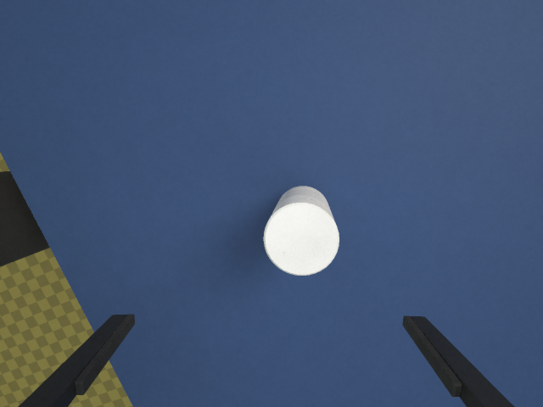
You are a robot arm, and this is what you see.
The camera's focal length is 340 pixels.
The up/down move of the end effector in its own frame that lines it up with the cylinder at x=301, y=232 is 0.017 m up.
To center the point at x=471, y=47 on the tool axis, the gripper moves 0.130 m right and 0.121 m up.
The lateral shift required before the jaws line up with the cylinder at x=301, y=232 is 0.016 m right.
